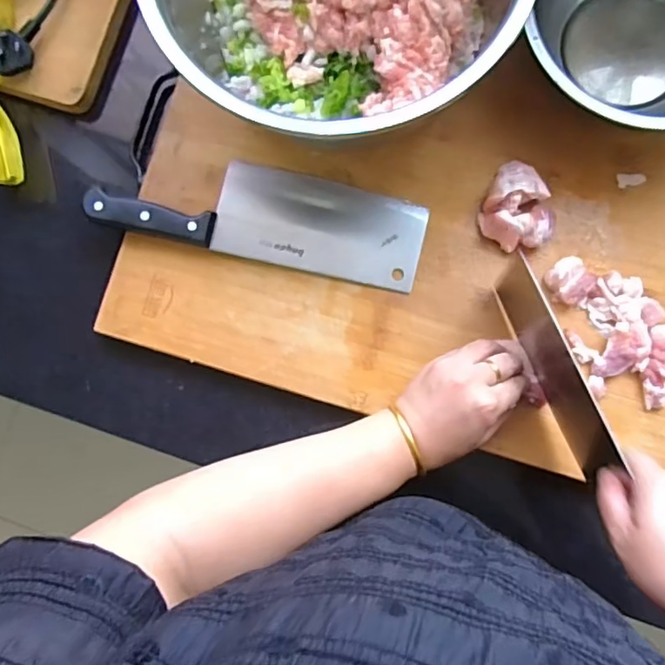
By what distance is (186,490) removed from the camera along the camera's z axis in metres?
0.294

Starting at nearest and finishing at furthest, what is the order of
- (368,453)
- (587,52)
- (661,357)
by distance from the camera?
(368,453), (661,357), (587,52)

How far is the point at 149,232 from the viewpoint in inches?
18.83

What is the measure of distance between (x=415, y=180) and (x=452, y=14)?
0.400 feet

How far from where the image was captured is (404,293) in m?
0.451

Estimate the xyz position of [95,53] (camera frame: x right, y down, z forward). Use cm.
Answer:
(-21.6, -25.4, 51.7)

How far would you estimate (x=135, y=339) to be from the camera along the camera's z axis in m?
0.468

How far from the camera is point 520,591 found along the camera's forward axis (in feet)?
0.773

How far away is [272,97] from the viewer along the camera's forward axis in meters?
0.449

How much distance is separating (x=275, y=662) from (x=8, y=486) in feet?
4.560

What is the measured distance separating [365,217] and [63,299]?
0.893 ft

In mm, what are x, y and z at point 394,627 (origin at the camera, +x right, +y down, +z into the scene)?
(21, 99, 175)

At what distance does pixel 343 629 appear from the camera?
173 millimetres

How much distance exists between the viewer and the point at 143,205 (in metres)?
0.463

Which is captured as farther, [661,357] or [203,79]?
[661,357]

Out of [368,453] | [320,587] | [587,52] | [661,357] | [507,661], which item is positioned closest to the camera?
[507,661]

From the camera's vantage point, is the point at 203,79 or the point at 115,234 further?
the point at 115,234

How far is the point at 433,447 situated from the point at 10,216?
17.03 inches

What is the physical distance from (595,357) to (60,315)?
0.454 meters

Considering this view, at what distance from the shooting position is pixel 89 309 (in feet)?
1.569

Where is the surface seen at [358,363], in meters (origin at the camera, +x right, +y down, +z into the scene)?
(0.022, 0.026, 0.447)

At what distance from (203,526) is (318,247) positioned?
0.254m
